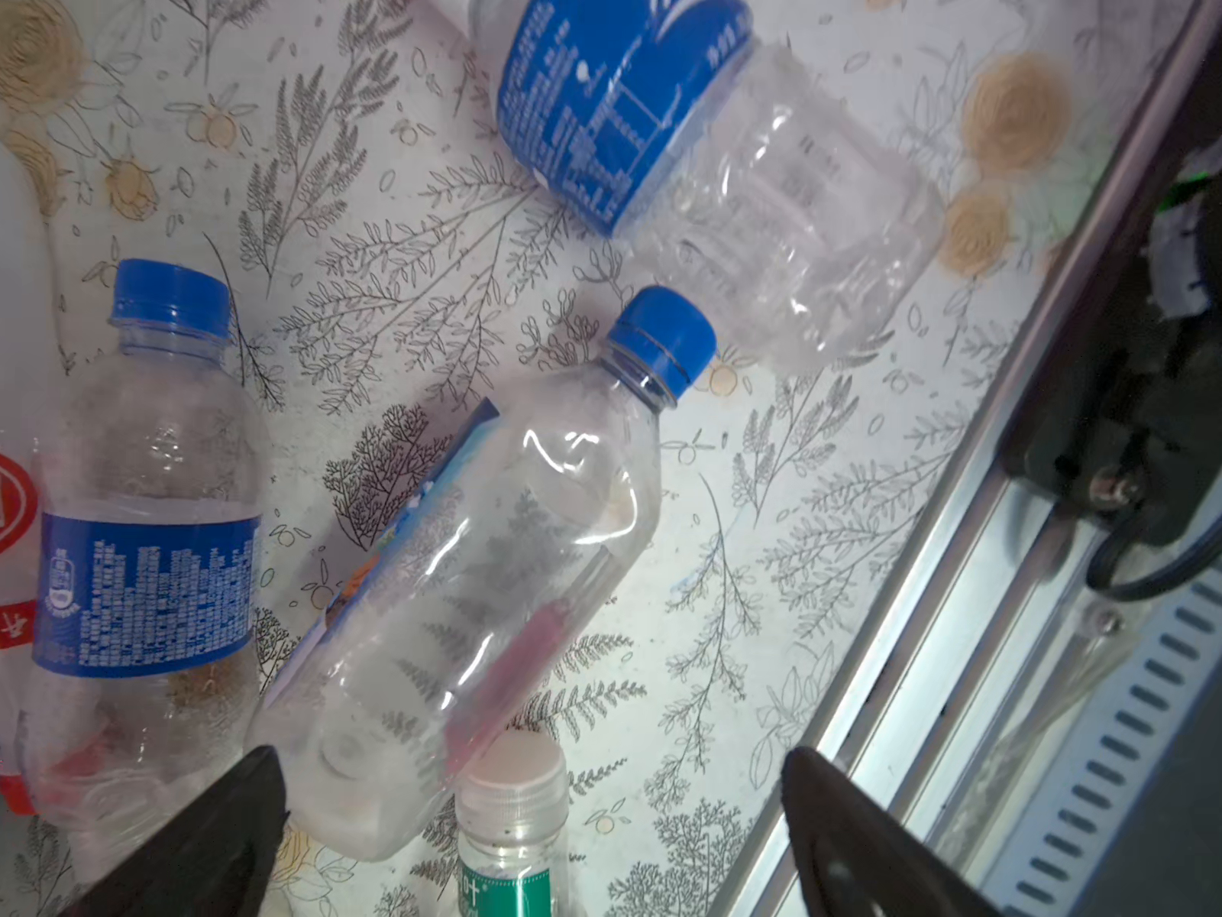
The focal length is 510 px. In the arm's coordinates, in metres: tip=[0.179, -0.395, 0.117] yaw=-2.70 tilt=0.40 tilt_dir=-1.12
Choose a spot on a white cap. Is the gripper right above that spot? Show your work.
White cap: pixel (515, 781)
Where the gripper would land: (533, 659)
Gap right in the image ≈ -0.006 m
Gap up in the image ≈ -0.049 m
Image right, in the arm's axes = (cos(yaw), sin(yaw)) = (cos(-2.70), sin(-2.70)) = (-0.904, -0.427)
Image up, in the arm's axes = (-sin(yaw), cos(yaw)) = (0.427, -0.904)
Move = gap right × image right + gap up × image up = -0.006 × (-0.904, -0.427) + (-0.049) × (0.427, -0.904) = (-0.015, 0.047) m
New position = tip + move = (0.179, -0.395) + (-0.015, 0.047) = (0.164, -0.348) m
Length of the move = √((-0.015)² + 0.047²) = 0.049 m
Lined up (within 0.02 m)? 0.049 ≥ 0.02, so no
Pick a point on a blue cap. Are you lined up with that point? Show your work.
Blue cap: pixel (668, 335)
Where the gripper would land: (533, 659)
Gap right in the image ≈ 0.040 m
Gap up in the image ≈ 0.086 m
Image right, in the arm's axes = (cos(yaw), sin(yaw)) = (cos(-2.70), sin(-2.70)) = (-0.904, -0.427)
Image up, in the arm's axes = (-sin(yaw), cos(yaw)) = (0.427, -0.904)
Move = gap right × image right + gap up × image up = 0.040 × (-0.904, -0.427) + 0.086 × (0.427, -0.904) = (0.001, -0.095) m
New position = tip + move = (0.179, -0.395) + (0.001, -0.095) = (0.180, -0.490) m
Length of the move = √(0.001² + (-0.095)²) = 0.095 m
Lined up (within 0.02 m)? 0.095 ≥ 0.02, so no
